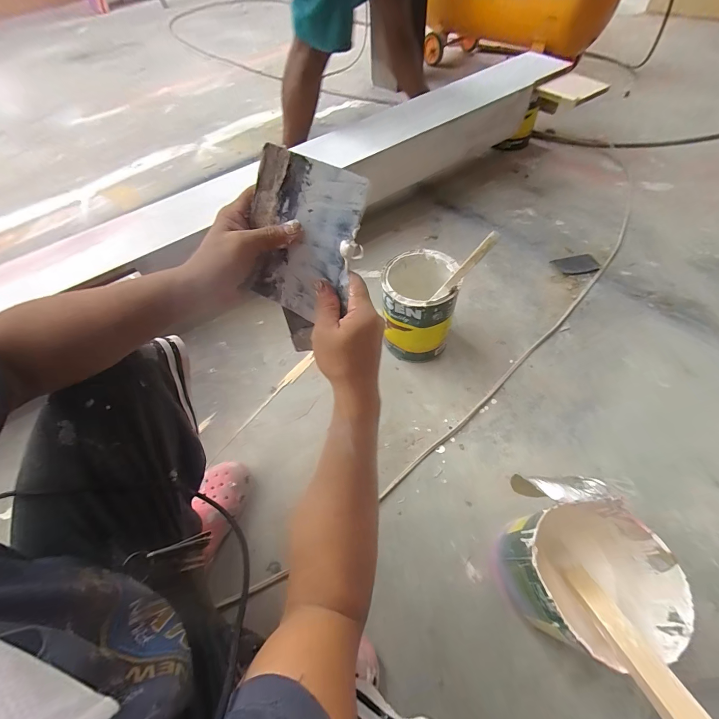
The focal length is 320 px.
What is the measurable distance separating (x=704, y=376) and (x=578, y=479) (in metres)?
0.539

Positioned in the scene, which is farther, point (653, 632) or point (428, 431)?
point (428, 431)

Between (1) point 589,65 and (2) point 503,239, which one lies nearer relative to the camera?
(2) point 503,239

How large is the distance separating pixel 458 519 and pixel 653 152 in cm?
157.7

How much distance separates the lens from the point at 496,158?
1.216 meters

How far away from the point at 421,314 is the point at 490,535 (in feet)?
1.401

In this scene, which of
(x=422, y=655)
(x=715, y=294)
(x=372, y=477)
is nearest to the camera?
(x=372, y=477)

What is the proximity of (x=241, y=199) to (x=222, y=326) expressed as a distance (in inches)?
26.50

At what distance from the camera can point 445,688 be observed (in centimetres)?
49.4

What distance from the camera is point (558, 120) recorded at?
4.511ft

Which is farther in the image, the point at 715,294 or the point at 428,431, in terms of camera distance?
the point at 715,294

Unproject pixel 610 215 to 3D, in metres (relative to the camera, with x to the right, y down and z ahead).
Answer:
(0.818, -0.468, 1.048)

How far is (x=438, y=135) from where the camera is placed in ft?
3.331

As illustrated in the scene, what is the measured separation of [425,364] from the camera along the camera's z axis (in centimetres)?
80.2

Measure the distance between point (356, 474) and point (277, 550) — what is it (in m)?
0.428

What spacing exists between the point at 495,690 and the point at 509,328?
70.6 cm

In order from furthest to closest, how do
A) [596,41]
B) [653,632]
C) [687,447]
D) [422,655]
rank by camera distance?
[596,41] → [687,447] → [422,655] → [653,632]

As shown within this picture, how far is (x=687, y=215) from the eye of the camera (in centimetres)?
105.2

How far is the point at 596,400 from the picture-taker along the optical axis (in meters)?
0.716

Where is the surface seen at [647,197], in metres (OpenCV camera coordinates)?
(0.986, -0.554, 1.102)

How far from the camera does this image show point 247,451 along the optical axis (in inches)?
28.24

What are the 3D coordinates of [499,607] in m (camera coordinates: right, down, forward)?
(0.228, 0.404, 0.525)

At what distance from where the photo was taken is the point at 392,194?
3.535 feet
